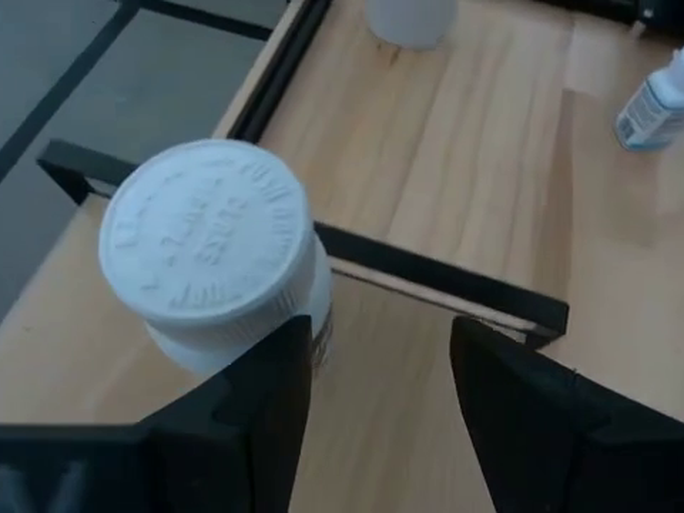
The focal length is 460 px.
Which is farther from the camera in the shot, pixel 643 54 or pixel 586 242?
pixel 643 54

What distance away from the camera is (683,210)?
1.265ft

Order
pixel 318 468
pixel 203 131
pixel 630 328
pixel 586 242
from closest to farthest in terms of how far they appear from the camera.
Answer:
1. pixel 318 468
2. pixel 630 328
3. pixel 586 242
4. pixel 203 131

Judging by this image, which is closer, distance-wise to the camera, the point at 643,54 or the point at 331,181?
the point at 331,181

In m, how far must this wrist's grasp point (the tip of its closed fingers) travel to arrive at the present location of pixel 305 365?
0.027

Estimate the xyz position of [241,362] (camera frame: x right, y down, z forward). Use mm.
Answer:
(-17, 18, 78)

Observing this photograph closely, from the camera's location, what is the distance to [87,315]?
0.587 feet

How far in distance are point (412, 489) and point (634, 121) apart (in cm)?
38.5

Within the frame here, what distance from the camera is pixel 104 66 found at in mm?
1566

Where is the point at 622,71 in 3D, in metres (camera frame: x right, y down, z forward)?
(0.279, -0.184, 0.454)

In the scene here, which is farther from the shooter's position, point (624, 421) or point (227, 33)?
point (227, 33)

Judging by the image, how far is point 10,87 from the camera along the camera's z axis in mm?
1514

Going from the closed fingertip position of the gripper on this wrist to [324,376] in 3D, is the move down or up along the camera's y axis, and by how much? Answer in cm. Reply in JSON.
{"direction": "down", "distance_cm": 2.5}

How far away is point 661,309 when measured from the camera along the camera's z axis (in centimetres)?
34.6

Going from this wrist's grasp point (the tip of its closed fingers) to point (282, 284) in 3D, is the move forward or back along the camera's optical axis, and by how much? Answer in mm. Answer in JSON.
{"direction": "back", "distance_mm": 18}

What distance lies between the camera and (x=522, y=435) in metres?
0.074

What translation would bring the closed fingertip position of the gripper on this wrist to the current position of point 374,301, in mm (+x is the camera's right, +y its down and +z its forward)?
(1, -2, 76)

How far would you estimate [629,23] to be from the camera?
1.578 feet

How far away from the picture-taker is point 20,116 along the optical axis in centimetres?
146.7

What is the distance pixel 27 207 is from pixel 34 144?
9.02 inches

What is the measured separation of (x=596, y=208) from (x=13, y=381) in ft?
1.334

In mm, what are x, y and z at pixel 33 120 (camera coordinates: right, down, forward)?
(-975, -430, 1460)

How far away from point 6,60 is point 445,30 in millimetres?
1723

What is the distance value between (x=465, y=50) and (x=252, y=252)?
1.458 ft

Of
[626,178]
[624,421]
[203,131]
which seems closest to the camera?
[624,421]

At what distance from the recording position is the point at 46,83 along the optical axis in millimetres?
1528

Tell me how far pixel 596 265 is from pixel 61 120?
160.9cm
